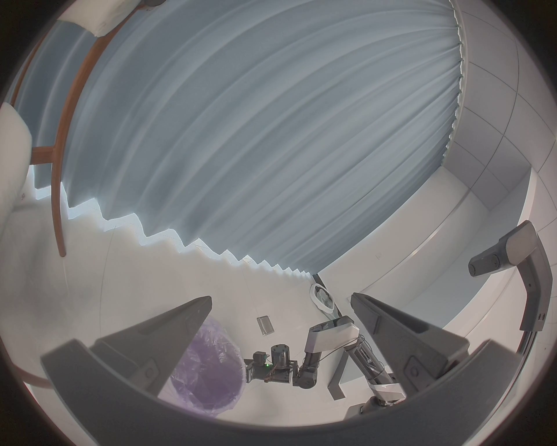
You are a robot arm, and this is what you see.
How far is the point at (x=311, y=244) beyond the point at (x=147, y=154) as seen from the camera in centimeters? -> 91.1
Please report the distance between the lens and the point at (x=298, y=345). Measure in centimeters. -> 87.6
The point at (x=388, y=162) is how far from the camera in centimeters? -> 90.5
